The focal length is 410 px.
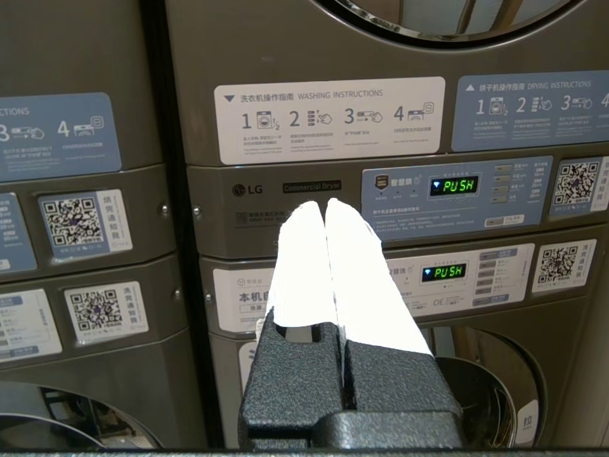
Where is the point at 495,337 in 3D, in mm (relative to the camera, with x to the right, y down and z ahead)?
(324, 186, 710)

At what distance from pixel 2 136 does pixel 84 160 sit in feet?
0.291

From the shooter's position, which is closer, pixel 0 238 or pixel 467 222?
pixel 0 238

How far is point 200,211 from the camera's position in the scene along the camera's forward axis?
1.805ft

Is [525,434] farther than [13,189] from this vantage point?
Yes

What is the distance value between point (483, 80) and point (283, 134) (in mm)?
262

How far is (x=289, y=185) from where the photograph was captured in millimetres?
533

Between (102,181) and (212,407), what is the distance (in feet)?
1.448

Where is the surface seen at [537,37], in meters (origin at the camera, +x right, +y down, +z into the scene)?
(0.292, -0.239, 0.523)

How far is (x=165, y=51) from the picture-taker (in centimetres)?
49.4

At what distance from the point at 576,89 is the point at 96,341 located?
0.755 metres

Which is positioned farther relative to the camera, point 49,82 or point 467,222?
point 467,222

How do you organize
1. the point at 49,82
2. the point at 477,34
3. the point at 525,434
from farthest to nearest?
the point at 525,434 → the point at 477,34 → the point at 49,82

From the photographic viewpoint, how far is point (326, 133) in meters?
0.515

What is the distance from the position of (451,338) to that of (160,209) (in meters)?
0.506

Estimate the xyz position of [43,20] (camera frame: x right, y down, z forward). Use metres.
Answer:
(-0.284, -0.226, 0.433)

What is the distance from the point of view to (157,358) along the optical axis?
0.627 m

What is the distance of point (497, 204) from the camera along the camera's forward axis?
59.7cm

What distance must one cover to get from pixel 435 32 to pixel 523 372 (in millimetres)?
621

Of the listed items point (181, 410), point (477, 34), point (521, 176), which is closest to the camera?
point (477, 34)

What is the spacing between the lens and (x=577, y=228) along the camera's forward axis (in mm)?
658

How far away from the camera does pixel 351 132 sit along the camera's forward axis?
52.0cm

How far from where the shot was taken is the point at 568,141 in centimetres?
58.9
